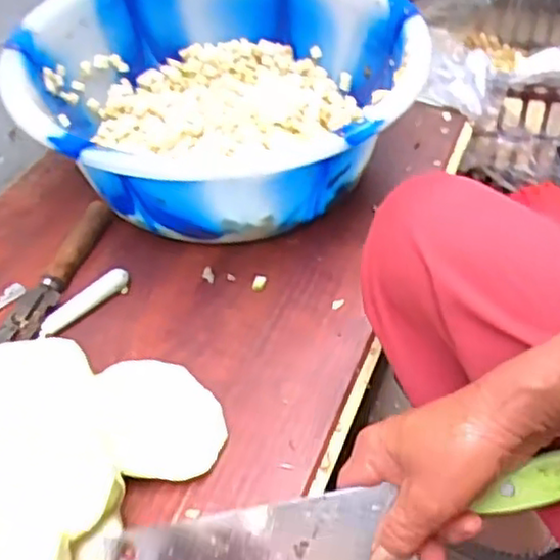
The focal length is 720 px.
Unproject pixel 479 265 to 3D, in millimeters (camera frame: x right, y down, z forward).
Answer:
(118, -9, 420)

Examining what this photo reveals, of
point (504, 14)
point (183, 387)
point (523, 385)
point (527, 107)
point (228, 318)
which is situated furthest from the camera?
point (504, 14)

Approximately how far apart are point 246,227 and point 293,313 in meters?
0.089

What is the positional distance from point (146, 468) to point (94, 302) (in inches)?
6.81

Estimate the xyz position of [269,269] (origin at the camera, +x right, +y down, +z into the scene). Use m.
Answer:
(-0.009, -0.009, 0.621)

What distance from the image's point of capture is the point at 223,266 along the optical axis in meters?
0.633

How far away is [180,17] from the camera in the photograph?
2.631 ft

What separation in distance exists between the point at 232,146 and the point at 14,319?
0.813 feet

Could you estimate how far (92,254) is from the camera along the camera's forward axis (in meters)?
0.641

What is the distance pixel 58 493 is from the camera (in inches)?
18.30

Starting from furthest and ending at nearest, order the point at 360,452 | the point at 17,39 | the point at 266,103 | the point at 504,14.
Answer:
the point at 504,14
the point at 266,103
the point at 17,39
the point at 360,452

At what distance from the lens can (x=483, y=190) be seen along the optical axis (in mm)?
457

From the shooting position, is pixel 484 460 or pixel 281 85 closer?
pixel 484 460

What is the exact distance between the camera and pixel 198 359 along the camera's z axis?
56.1 centimetres

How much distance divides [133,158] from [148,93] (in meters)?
0.252

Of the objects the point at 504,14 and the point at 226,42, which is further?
the point at 504,14

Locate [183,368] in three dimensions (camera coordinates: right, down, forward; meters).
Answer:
(-0.071, 0.066, 0.538)

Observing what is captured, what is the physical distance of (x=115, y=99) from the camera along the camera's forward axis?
76.2 centimetres

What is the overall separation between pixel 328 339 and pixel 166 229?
179 mm

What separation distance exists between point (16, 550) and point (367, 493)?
21.3cm

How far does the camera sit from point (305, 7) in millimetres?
775

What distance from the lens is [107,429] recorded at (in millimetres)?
494

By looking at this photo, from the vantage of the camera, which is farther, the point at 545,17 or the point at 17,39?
the point at 545,17
